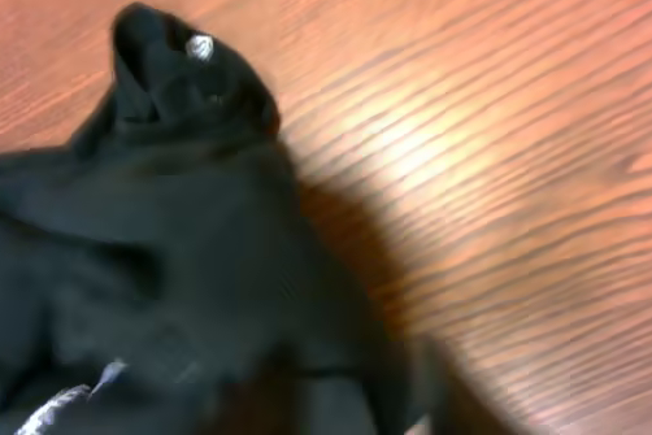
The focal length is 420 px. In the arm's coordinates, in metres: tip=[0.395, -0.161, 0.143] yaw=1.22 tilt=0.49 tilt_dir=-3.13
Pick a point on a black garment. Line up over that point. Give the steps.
Black garment: pixel (86, 244)
Spot straight below the gripper: (408, 267)
Offset right in the picture ≈ -0.194 m
Offset up in the picture ≈ 0.010 m
Picture right, in the arm's axes = (cos(yaw), sin(yaw)) = (cos(1.22), sin(1.22)) = (0.344, 0.939)
Picture up, in the arm's axes = (-sin(yaw), cos(yaw)) = (-0.939, 0.344)
Move = offset right × picture right + offset up × picture up = -0.194 × (0.344, 0.939) + 0.010 × (-0.939, 0.344) = (-0.076, -0.179) m
New position = tip + move = (0.395, -0.161) + (-0.076, -0.179) = (0.319, -0.340) m
Length of the move = √((-0.076)² + (-0.179)²) = 0.194 m
Lined up before the move (within 0.02 m)? 0.194 ≥ 0.02, so no
